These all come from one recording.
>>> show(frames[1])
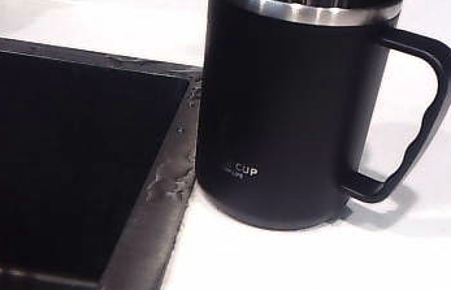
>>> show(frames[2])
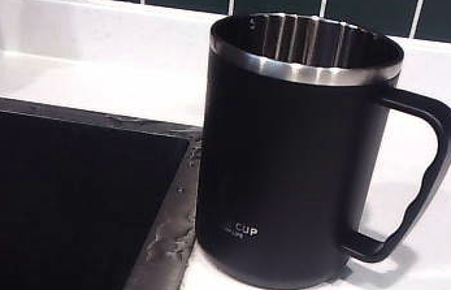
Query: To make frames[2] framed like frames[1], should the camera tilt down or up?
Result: Down
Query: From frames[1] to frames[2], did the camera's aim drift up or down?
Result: Up
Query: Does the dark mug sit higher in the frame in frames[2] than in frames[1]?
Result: No
